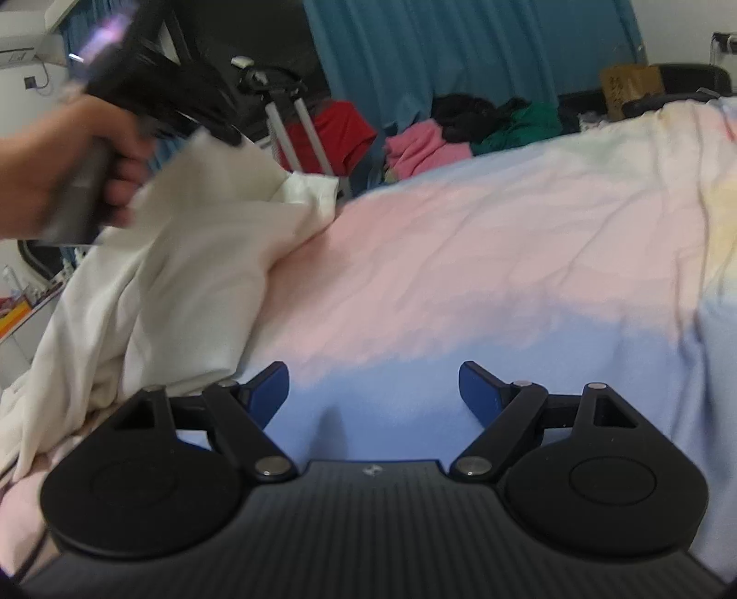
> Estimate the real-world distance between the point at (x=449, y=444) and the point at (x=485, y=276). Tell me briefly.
About 0.150 m, straight-line.
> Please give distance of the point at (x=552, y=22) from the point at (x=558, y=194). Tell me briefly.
1.496 m
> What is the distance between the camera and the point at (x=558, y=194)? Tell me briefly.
Close to 0.334 m.
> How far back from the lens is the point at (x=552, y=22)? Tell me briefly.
The point at (x=552, y=22) sits about 1.077 m away.
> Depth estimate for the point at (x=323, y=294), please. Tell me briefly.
It's about 0.327 m away.
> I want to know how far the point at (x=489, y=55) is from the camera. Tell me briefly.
Looks like 1.244 m.
